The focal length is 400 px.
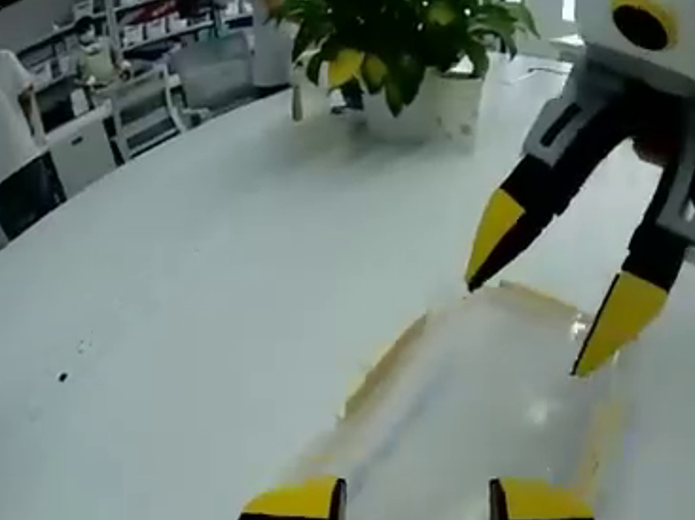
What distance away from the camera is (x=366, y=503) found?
19.6 cm

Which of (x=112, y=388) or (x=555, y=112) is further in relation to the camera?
(x=112, y=388)

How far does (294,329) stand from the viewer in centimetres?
32.1

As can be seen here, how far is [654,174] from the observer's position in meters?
0.474

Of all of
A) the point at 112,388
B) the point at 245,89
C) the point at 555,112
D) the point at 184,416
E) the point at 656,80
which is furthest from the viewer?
the point at 245,89

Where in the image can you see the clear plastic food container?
(474, 452)

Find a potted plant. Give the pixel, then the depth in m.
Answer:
(389, 25), 0.491 m

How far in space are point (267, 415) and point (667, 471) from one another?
268 millimetres

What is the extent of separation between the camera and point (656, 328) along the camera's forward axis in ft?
0.831

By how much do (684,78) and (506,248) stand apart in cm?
11.5

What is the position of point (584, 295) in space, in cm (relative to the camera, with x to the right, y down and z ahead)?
(20.1, 2.9, 29.9)

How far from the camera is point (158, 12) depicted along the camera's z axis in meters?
3.762

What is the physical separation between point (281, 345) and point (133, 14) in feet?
17.173

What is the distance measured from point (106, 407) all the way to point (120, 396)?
17 mm

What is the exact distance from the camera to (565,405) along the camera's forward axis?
221mm

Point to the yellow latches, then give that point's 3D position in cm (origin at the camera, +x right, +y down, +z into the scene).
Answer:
(389, 364), at (2.9, 7.4, 27.7)

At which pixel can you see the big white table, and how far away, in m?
[124, 337], 0.347 m

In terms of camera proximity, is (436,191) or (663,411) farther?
(436,191)

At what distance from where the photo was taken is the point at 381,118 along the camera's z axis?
0.622 meters

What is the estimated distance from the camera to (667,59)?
0.329ft

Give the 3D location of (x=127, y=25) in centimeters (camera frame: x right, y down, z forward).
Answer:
(-276.7, -280.4, 366.9)
